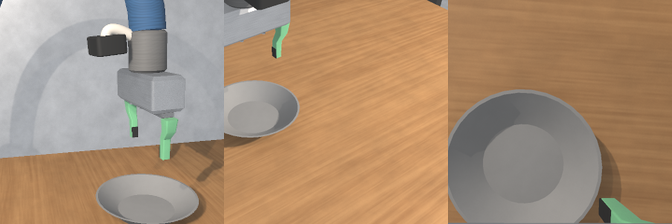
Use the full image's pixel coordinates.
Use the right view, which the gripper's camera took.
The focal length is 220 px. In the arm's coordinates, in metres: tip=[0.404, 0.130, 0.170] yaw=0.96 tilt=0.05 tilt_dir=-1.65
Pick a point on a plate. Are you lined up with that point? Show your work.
Plate: pixel (522, 160)
Going straight down, the gripper lands at: (527, 165)
Error right in the picture ≈ -0.004 m
Error up in the picture ≈ 0.004 m
Picture right, in the arm's axes = (cos(yaw), sin(yaw)) = (cos(0.96), sin(0.96)) = (0.574, 0.819)
Picture up, in the arm's axes = (-sin(yaw), cos(yaw)) = (-0.819, 0.574)
Move = error right · picture right + error up · picture up = -0.004 · (0.574, 0.819) + 0.004 · (-0.819, 0.574) = (-0.006, -0.001) m
New position = tip + move = (0.404, 0.130) + (-0.006, -0.001) = (0.398, 0.129) m
Length of the move = √((-0.006)² + (-0.001)²) = 0.006 m
Lined up (within 0.02 m)? 0.006 < 0.02, so yes
